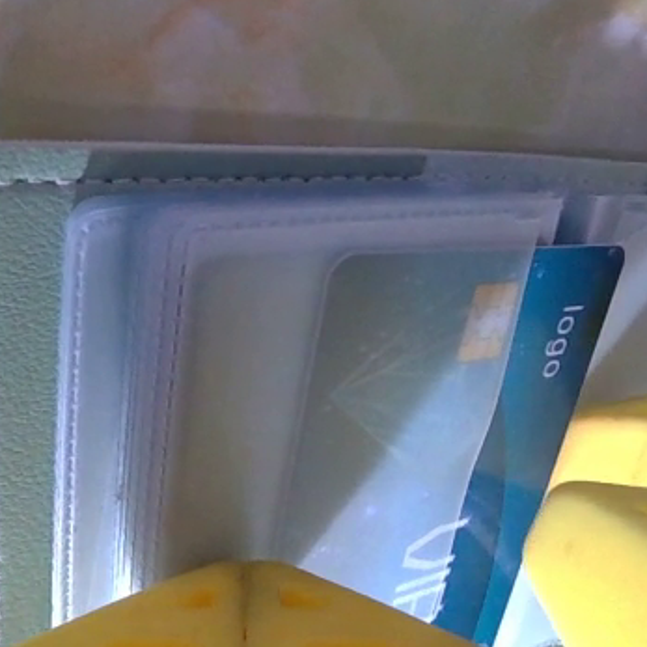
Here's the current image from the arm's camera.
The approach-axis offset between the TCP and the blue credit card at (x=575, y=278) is 25 millimetres.
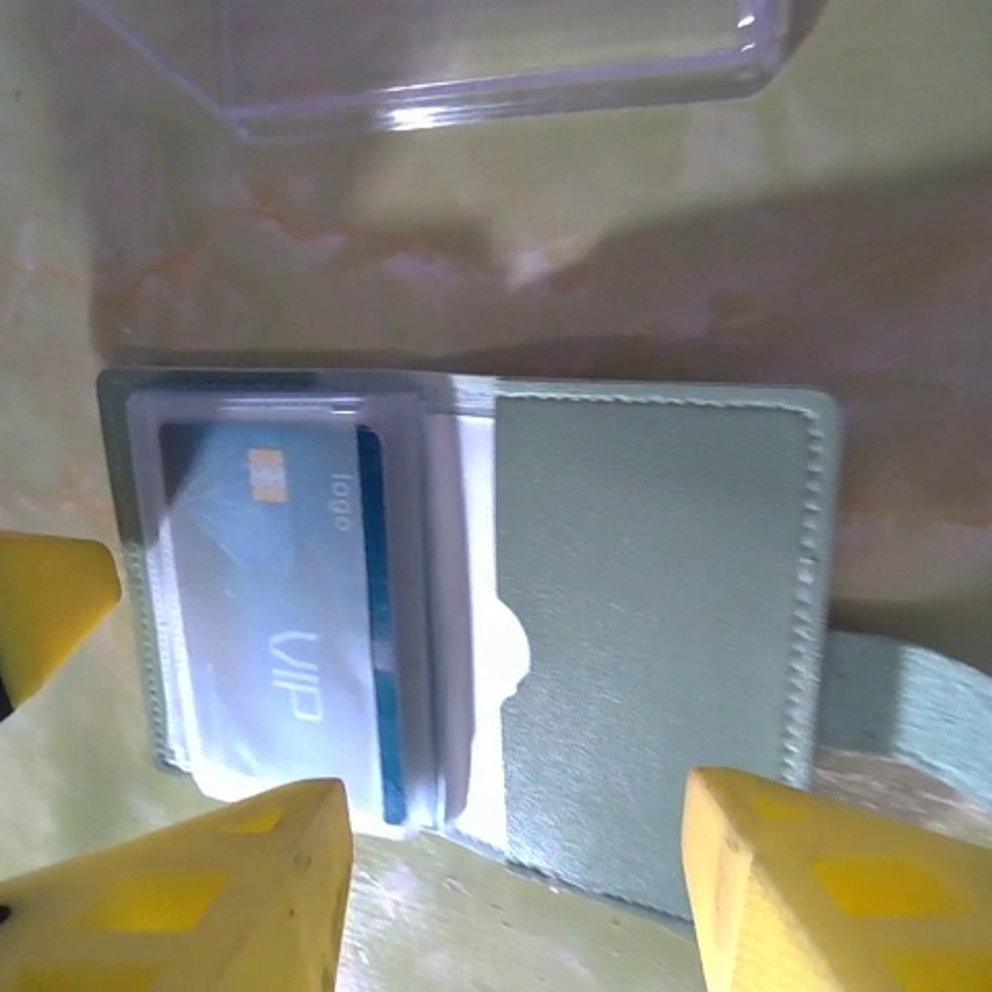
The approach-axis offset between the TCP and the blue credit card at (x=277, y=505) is 81 millimetres.
